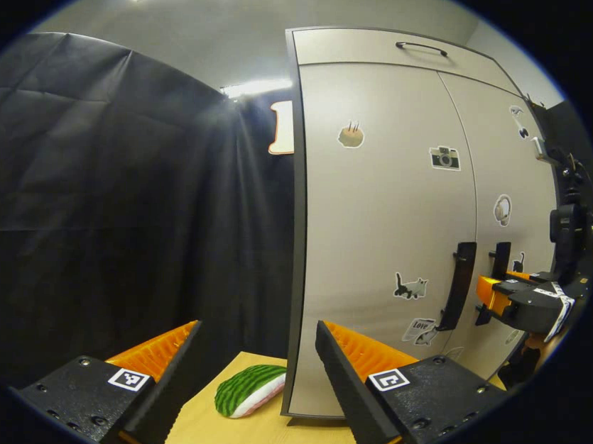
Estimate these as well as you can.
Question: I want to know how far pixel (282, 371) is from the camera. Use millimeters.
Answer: Approximately 581 mm.

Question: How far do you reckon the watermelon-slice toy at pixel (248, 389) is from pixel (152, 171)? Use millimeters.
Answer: Somewhere around 791 mm.

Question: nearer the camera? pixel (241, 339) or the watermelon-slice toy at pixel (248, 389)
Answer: That's the watermelon-slice toy at pixel (248, 389).

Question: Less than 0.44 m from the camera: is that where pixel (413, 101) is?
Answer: Yes

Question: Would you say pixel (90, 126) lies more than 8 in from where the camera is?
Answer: Yes

